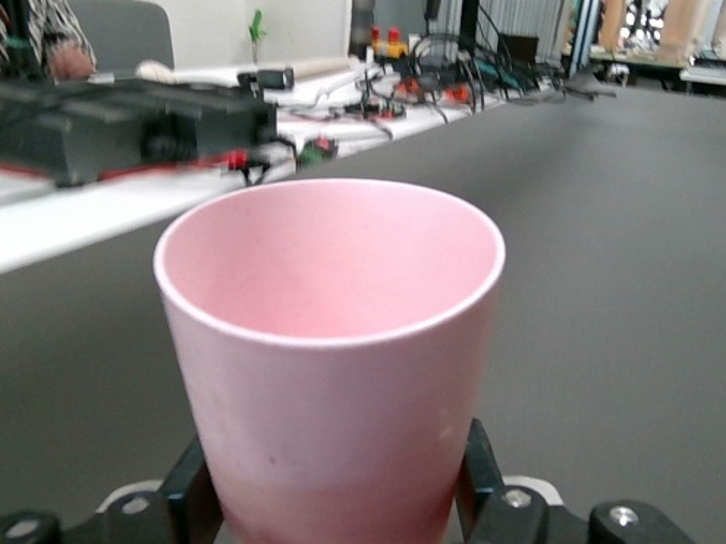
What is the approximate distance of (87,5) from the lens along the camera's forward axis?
1894 millimetres

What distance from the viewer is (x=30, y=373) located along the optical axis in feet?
0.849

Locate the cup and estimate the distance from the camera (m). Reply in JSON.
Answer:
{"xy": [330, 368], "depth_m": 0.086}

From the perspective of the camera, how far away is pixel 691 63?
8.511 ft

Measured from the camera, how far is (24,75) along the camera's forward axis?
94.9cm

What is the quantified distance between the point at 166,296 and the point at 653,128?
104.1 centimetres

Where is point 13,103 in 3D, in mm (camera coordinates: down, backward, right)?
(-158, -535, -327)

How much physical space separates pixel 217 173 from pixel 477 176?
269 millimetres

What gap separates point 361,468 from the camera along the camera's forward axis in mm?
99

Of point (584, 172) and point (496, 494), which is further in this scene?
point (584, 172)

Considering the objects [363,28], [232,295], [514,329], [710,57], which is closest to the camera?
[232,295]

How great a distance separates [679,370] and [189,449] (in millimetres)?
254

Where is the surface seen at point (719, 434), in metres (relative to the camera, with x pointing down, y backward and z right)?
(0.072, -0.245, 0.157)

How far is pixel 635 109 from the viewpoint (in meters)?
1.166

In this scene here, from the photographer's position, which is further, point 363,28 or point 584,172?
point 363,28

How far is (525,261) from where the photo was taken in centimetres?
40.6

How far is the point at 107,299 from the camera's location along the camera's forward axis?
32.2cm

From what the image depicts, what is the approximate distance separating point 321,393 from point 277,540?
44mm
